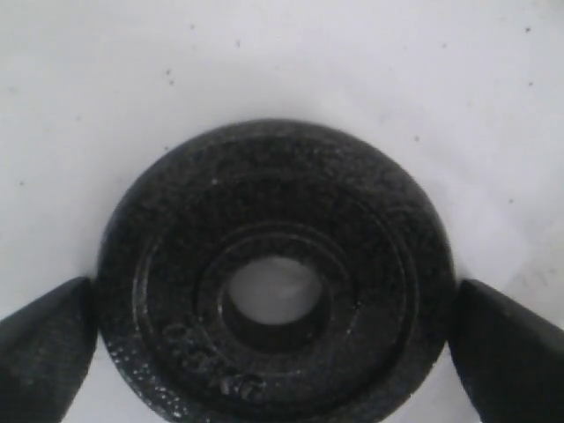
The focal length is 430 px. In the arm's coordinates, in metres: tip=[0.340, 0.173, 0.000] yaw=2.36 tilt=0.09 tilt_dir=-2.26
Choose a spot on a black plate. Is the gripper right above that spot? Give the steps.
Black plate: at (274, 203)
Going straight down, the gripper lands at: (278, 308)
Offset right in the picture ≈ -0.001 m
Offset up in the picture ≈ 0.033 m
Picture right, in the arm's axes = (cos(yaw), sin(yaw)) = (cos(2.36), sin(2.36)) = (-0.710, 0.704)
Picture up, in the arm's axes = (-sin(yaw), cos(yaw)) = (-0.704, -0.710)
Move = offset right * picture right + offset up * picture up = -0.001 * (-0.710, 0.704) + 0.033 * (-0.704, -0.710) = (-0.023, -0.024) m
Target = tip + move = (0.340, 0.173) + (-0.023, -0.024) = (0.317, 0.149) m
Length of the move = sqrt((-0.023)^2 + (-0.024)^2) = 0.033 m
Lined up (within 0.02 m)? 0.033 >= 0.02, so no
